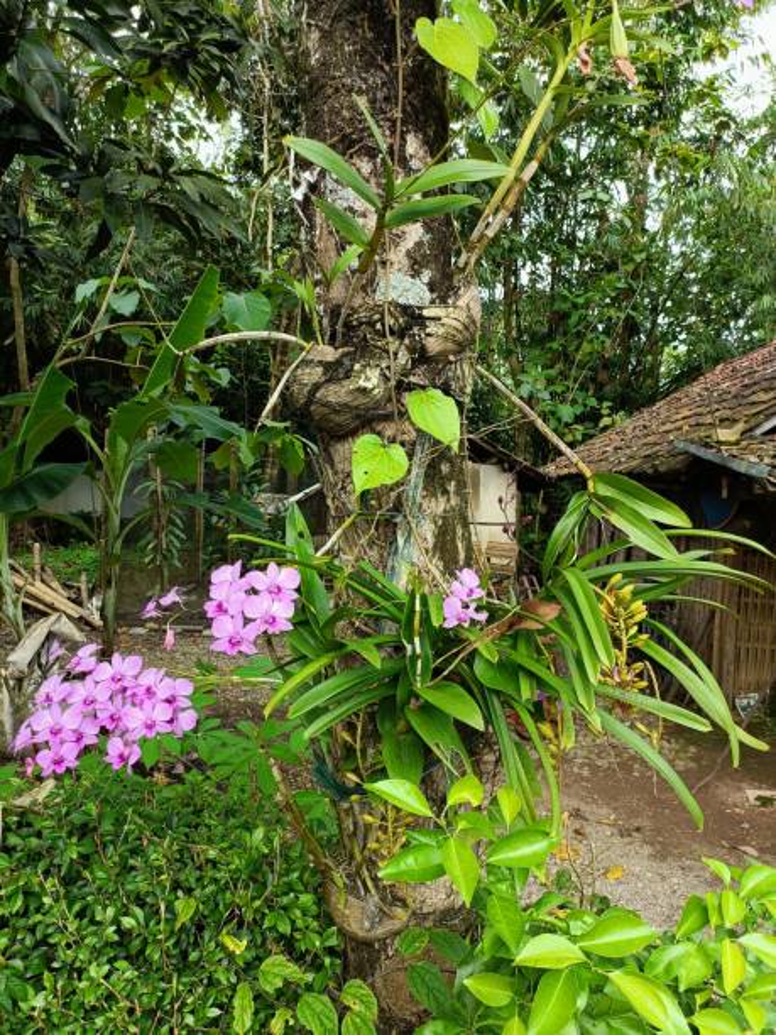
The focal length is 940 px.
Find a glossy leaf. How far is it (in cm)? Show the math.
Pixel: (452, 175)
Endpoints: (396, 186), (509, 166)
Apparent size = √((509 - 396)² + (186 - 166)²) = 115 px
Physical size ≈ 13.4 cm
Distance = focal length × physical size / apparent size = 940 × 13.4 / 115 = 109.5 cm
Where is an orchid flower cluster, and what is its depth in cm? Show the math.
Pixel: (102, 711)
Endpoints: (16, 738), (193, 685)
Apparent size = √((193 - 16)² + (738 - 685)²) = 185 px
Physical size ≈ 27.1 cm
Distance = focal length × physical size / apparent size = 940 × 27.1 / 185 = 137.7 cm
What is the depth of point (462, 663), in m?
1.196
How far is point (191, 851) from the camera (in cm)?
152.5
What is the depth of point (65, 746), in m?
1.365
